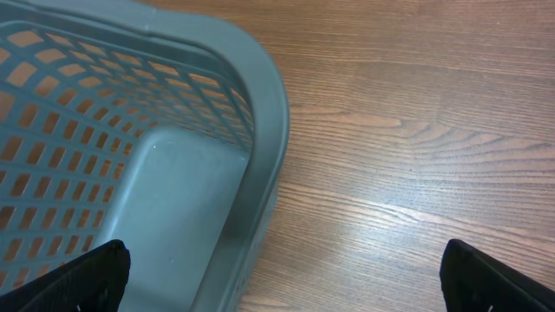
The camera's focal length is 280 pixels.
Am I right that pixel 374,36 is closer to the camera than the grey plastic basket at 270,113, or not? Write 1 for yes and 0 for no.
0

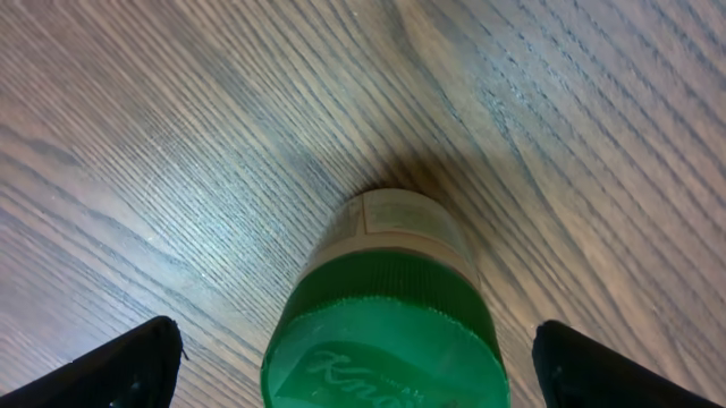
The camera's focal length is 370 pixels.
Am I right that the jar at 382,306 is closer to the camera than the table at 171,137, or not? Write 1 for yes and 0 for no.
1

